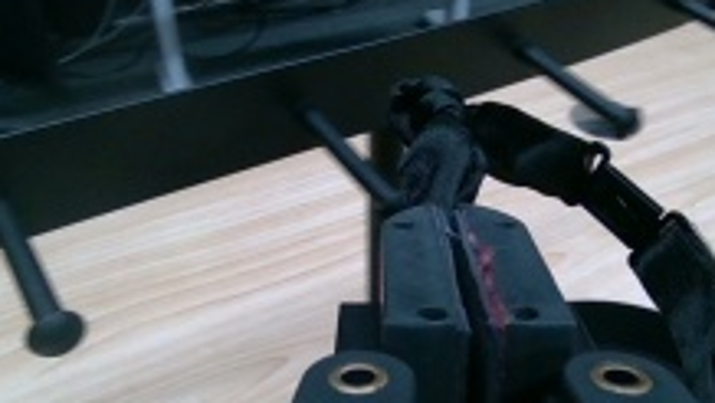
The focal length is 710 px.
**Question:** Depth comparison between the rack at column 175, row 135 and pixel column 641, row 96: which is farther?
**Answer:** pixel column 641, row 96

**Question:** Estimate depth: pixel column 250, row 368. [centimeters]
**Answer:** 33.5cm

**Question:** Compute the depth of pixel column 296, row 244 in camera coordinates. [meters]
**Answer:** 0.398m

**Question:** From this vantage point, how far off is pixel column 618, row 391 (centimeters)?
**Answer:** 6.8cm

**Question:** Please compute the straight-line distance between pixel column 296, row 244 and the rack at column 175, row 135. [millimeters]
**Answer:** 254mm

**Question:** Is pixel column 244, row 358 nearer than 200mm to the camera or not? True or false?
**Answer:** false

